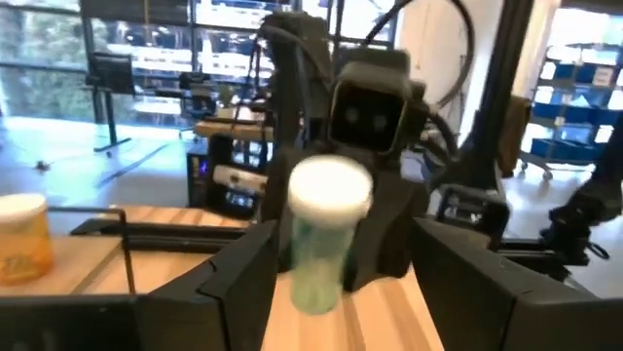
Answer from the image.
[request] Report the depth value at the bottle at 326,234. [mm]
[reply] 106 mm.
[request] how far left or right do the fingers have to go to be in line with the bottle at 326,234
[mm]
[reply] Left 6 mm.
